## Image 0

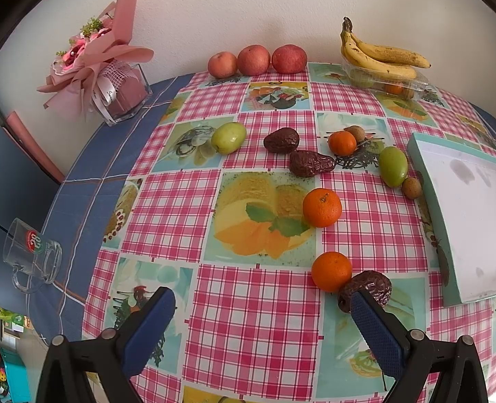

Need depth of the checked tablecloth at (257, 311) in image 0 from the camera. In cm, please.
17.0
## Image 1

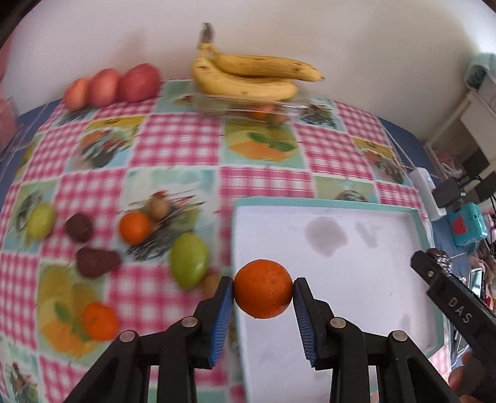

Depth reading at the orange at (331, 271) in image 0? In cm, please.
15.3
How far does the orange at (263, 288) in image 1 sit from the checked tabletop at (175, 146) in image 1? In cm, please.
23.2
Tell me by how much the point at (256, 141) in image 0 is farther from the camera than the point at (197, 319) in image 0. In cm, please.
11.4
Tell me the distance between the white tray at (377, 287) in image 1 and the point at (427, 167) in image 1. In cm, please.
42.0
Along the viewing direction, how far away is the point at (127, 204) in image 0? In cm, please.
27.5
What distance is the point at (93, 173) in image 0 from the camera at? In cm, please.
35.1
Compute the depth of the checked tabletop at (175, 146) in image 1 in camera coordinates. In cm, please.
26.9
